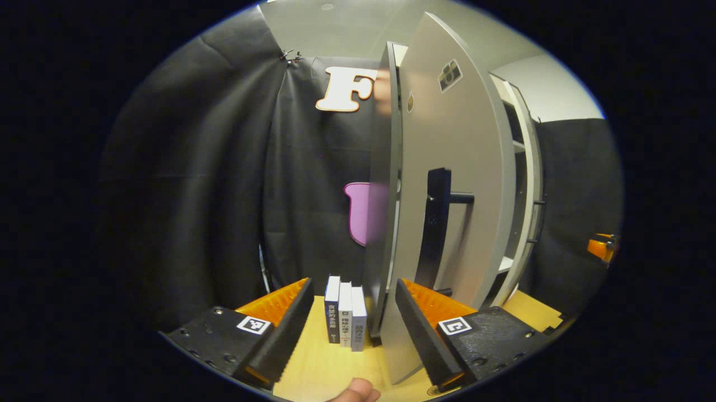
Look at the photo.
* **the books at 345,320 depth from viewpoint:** 14.9 inches
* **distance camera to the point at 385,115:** 14.3 inches
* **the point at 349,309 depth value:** 14.9 inches
